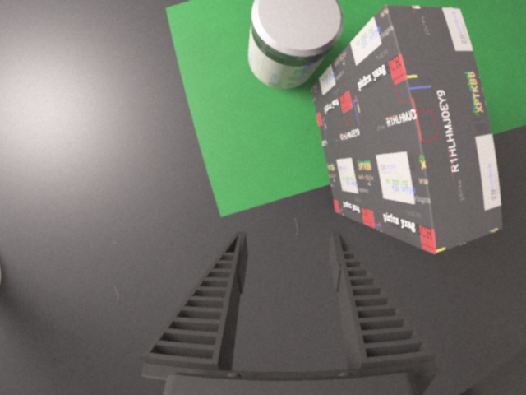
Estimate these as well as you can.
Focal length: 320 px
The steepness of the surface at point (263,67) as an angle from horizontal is 90°.
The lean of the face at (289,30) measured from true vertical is 90°.
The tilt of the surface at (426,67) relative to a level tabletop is 0°.
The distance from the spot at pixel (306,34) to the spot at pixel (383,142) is 105 millimeters.
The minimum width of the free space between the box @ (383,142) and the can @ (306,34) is 9 millimeters.
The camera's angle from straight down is 6°.
